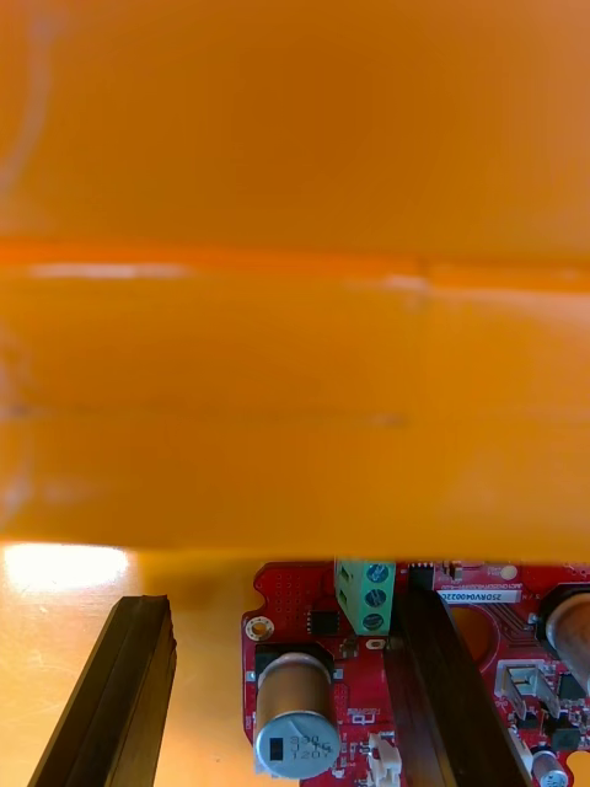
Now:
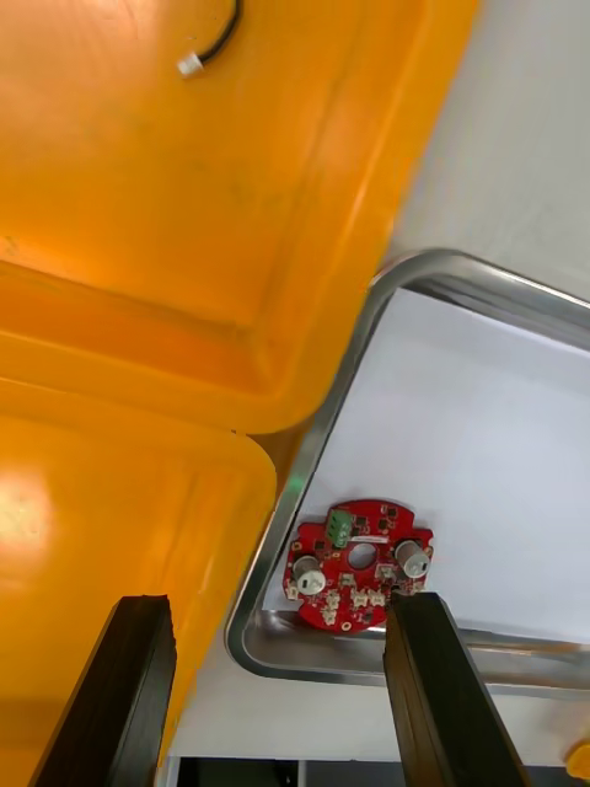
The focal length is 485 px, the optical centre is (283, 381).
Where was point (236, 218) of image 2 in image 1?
out of view
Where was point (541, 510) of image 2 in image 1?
out of view
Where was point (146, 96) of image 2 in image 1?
out of view
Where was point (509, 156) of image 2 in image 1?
out of view
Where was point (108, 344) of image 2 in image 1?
out of view
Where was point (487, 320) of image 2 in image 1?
out of view
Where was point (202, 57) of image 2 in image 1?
out of view
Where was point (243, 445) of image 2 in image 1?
out of view
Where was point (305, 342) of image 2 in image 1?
out of view
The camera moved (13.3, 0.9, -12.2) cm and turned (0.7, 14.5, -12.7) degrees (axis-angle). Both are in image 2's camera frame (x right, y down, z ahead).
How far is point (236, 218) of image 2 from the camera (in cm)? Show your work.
In image 1: out of view, so can't triangulate
Depth ≈ 21.0 cm
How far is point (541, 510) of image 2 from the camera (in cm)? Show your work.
In image 1: out of view, so can't triangulate
Depth ≈ 31.2 cm
